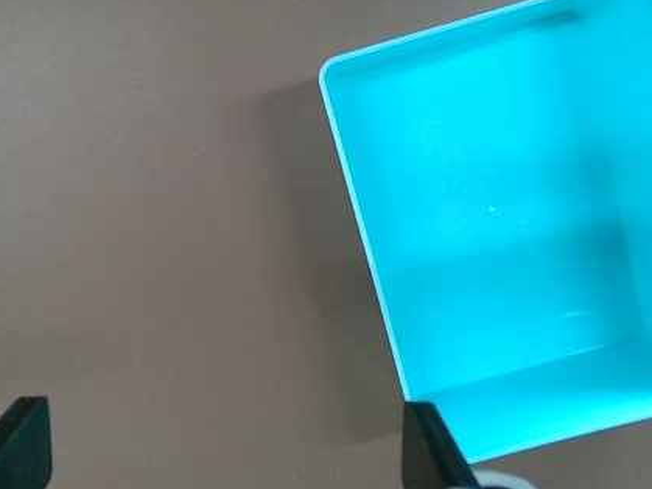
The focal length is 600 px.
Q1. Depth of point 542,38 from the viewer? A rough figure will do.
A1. 51 cm

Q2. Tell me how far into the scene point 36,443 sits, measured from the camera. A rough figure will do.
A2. 14 cm

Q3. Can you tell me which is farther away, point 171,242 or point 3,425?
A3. point 171,242

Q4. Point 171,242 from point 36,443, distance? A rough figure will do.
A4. 40 cm

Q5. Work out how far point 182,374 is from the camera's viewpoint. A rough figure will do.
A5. 56 cm

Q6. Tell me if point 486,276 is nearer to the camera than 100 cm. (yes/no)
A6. yes

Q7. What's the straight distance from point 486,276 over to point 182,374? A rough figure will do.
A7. 29 cm

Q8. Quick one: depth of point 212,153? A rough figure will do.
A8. 51 cm

